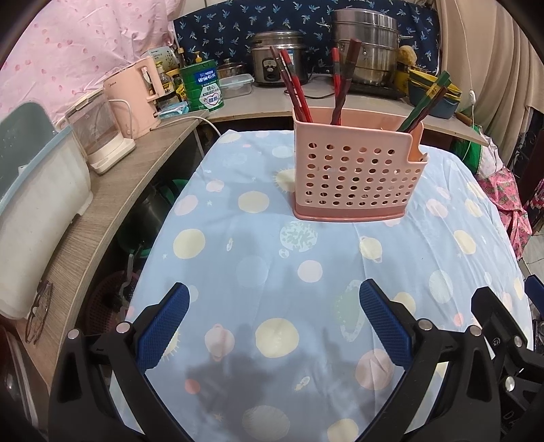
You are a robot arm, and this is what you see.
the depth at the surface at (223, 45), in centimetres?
Close to 82.2 centimetres.
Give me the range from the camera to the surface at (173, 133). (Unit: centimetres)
Close to 48.5 centimetres.
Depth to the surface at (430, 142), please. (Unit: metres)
I'd estimate 0.613 metres.
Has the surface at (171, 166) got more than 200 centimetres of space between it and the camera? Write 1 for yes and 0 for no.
0
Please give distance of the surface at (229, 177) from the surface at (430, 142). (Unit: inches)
Looks like 30.6 inches.
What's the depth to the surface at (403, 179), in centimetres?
Roughly 23.8 centimetres from the viewpoint.
